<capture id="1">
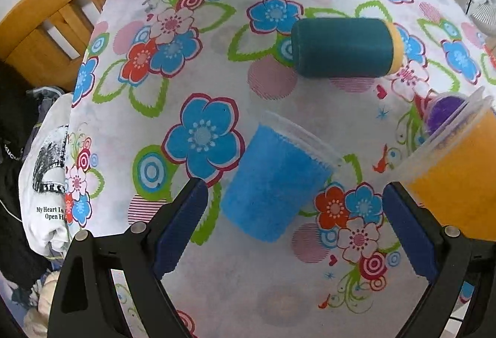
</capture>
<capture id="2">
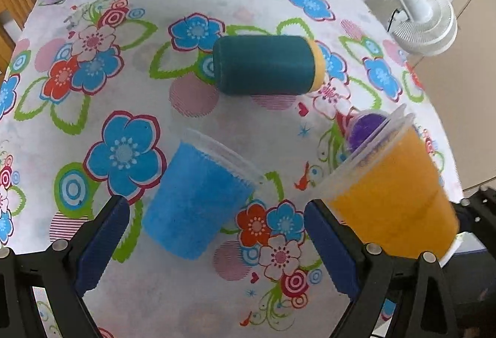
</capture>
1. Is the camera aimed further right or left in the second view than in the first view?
Right
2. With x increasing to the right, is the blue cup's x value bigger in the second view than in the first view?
No
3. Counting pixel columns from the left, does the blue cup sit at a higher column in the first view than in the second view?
Yes
